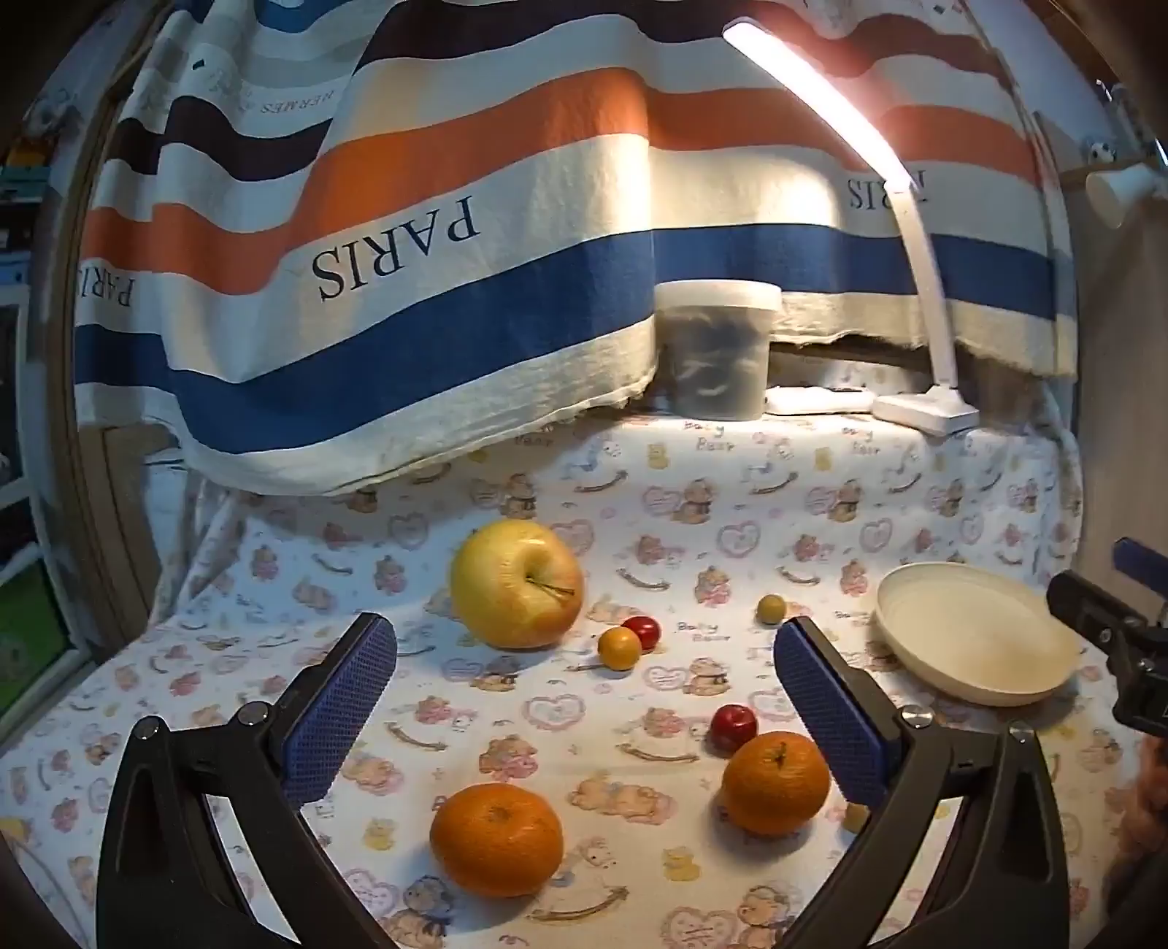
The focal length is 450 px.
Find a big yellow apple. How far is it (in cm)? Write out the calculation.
Pixel: (517, 581)
Endpoints: (450, 584), (582, 584)
Size in the image = 582 - 450 = 132 px
True size ~ 8.6 cm
Distance = focal length * true size / size in the image = 450 * 8.6 / 132 = 29.3 cm
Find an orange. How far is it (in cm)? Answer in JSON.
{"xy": [496, 838], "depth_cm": 11.9}
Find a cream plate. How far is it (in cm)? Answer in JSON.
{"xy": [955, 614], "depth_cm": 26.7}
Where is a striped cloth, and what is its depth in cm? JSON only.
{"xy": [379, 239], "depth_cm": 25.8}
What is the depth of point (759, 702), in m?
0.232
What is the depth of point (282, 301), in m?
0.243
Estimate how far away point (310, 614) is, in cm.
33.5
